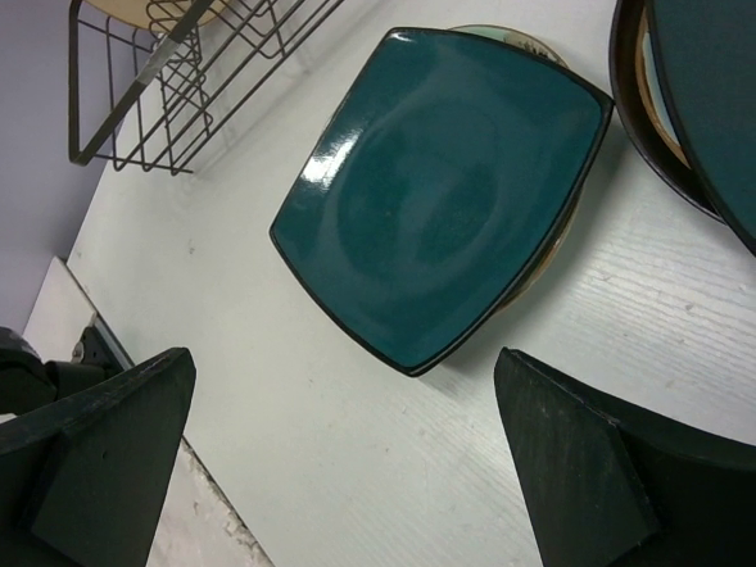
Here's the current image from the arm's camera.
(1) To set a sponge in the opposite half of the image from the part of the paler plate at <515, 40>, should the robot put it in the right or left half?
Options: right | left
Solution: left
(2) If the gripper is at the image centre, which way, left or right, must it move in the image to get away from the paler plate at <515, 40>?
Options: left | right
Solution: left
